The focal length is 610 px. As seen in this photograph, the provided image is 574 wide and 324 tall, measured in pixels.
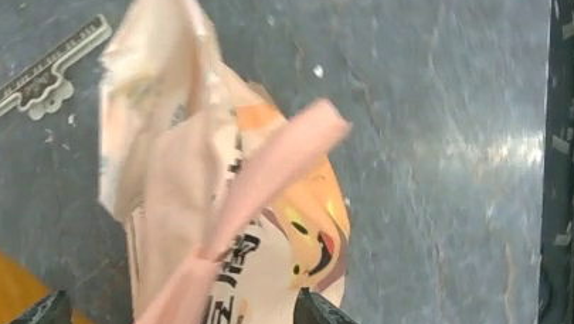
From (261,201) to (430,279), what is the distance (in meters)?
0.269

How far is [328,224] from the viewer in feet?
1.210

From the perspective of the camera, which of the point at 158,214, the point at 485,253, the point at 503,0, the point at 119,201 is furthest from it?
the point at 503,0

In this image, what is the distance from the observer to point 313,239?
0.339m

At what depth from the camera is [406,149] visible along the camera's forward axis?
447 millimetres

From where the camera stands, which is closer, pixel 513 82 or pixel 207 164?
pixel 207 164

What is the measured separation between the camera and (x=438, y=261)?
0.429 m

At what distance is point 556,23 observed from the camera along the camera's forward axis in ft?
1.471

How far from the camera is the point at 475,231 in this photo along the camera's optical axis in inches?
16.89

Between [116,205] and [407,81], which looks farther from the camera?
[407,81]

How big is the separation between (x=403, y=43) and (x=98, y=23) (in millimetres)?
241

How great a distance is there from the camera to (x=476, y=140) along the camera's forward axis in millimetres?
440

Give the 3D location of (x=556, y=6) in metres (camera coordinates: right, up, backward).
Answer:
(0.175, 0.101, -0.450)

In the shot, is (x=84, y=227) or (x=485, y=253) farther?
(x=84, y=227)

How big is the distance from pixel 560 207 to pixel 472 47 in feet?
0.401

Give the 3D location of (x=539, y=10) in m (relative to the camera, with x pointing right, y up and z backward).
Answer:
(0.165, 0.099, -0.451)

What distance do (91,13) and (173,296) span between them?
0.391m

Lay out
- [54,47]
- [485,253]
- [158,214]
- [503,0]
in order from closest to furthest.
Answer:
[158,214] < [485,253] < [503,0] < [54,47]

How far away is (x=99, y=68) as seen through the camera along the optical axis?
0.503 meters

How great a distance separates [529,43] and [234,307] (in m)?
0.284

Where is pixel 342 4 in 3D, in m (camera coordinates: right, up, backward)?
(0.037, 0.114, -0.474)

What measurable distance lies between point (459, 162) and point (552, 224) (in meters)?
0.070

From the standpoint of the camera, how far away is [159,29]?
304 mm
